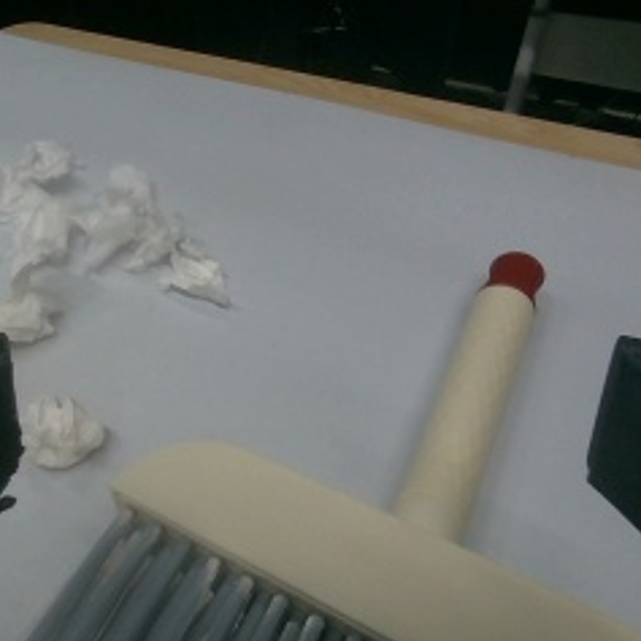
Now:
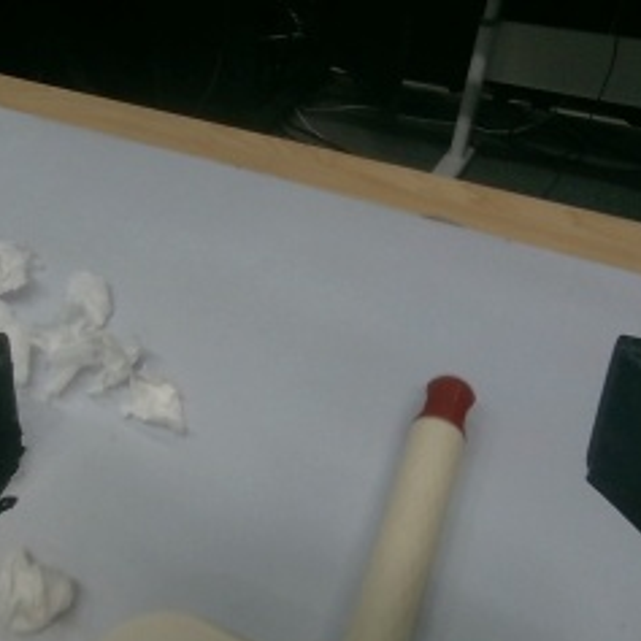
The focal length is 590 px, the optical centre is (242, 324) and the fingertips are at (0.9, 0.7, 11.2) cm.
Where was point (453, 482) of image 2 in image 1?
[523, 347]
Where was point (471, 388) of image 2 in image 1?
[542, 265]
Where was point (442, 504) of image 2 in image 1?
[512, 360]
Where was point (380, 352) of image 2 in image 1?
[436, 242]
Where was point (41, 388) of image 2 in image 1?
[79, 262]
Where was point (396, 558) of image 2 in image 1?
[461, 409]
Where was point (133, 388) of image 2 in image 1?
[175, 262]
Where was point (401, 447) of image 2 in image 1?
[464, 315]
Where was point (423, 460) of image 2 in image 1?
[490, 321]
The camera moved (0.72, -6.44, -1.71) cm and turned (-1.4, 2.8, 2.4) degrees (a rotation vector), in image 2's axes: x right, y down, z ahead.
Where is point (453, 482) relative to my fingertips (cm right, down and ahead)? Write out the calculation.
In image 1: (523, 347)
Lens distortion: small
Without the rotation = (523, 347) rotated by (1.4, -2.8, -2.4) degrees = (489, 321)
Shift in y = 321 - 482 = -161 px
Pixels from centre = 321 - 324 = -3 px
Depth = (focal length * move down - pixels from centre * move ahead) / shift = (590 * (-6.44) - (-3) * (-1.71)) / (-161) = (-3799.6 - 5.13) / (-161) = -3804.73 / (-161) = 23.6 cm
Right of the camera = (x - centre x) * depth / focal length = (453 - 242) * 23.6 / 590 = 8.4 cm
Down from the camera = (y - centre y) * depth / focal length = (482 - 324) * 23.6 / 590 = 6.3 cm
From the fingertips = (right, down, depth) - fingertips = (8.4, 6.3, 23.6) - (0.9, 0.7, 11.2) = (7.5, 5.6, 12.4) cm
Would the fingertips close on that exact spot? no
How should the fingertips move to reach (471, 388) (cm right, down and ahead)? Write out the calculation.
In image 1: (542, 265)
Lens distortion: small
Without the rotation = (542, 265) rotated by (1.4, -2.8, -2.4) degrees = (504, 240)
Shift in y = 240 - 388 = -148 px
Pixels from centre = 240 - 324 = -84 px
Depth = (focal length * move down - pixels from centre * move ahead) / shift = (590 * (-6.44) - (-84) * (-1.71)) / (-148) = (-3799.6 - 143.64) / (-148) = -3943.24 / (-148) = 26.6 cm
Right of the camera = (x - centre x) * depth / focal length = (471 - 242) * 26.6 / 590 = 10.3 cm
Down from the camera = (y - centre y) * depth / focal length = (388 - 324) * 26.6 / 590 = 2.9 cm
From the fingertips = (right, down, depth) - fingertips = (10.3, 2.9, 26.6) - (0.9, 0.7, 11.2) = (9.4, 2.2, 15.4) cm
Would the fingertips close on that exact spot? no
